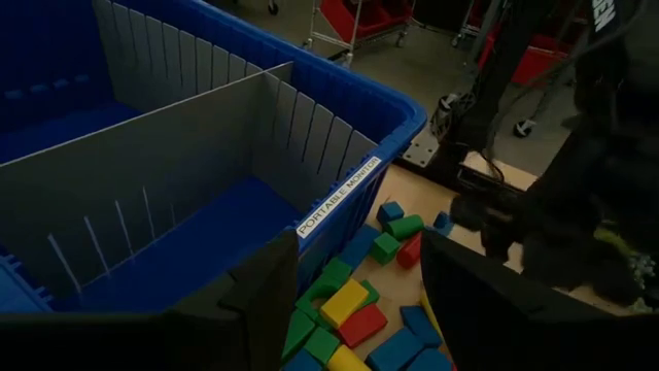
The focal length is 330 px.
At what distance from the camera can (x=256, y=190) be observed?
0.55 metres

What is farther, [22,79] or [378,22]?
[378,22]

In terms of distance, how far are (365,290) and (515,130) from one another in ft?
8.84

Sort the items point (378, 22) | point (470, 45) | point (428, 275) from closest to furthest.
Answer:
1. point (428, 275)
2. point (378, 22)
3. point (470, 45)

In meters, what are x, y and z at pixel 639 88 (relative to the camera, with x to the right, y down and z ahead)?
(0.243, -0.079, 0.261)

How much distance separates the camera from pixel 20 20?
0.47 meters

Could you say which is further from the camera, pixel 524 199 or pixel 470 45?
pixel 470 45

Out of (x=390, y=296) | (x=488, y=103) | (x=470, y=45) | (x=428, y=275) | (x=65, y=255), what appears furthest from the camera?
(x=470, y=45)

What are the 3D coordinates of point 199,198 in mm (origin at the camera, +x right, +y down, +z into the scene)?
(-189, 14, 474)

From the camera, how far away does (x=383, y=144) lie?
35.5cm

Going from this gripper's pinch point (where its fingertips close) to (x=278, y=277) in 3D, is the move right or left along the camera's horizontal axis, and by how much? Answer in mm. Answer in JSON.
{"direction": "left", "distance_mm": 23}

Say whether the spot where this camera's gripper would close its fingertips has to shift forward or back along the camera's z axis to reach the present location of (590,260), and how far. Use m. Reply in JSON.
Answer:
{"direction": "forward", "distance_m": 0.172}

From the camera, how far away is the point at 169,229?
452 millimetres

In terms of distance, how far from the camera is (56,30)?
50.9 cm

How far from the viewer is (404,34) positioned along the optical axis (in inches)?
150.41

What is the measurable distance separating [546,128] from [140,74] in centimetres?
312.0

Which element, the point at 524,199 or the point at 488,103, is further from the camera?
the point at 488,103

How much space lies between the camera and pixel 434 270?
9.5cm

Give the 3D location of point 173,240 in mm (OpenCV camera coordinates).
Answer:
(-212, 70, 445)

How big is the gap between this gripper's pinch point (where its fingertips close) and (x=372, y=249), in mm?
389

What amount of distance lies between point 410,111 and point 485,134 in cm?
22.0

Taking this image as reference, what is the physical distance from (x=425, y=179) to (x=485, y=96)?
0.19 m

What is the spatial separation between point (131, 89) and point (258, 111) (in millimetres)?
293

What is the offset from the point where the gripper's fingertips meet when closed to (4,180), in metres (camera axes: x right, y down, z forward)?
(-0.256, -0.025, 0.138)

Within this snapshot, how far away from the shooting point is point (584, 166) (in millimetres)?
292

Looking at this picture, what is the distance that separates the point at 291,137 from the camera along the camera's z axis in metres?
0.47

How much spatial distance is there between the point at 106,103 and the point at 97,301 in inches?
16.49
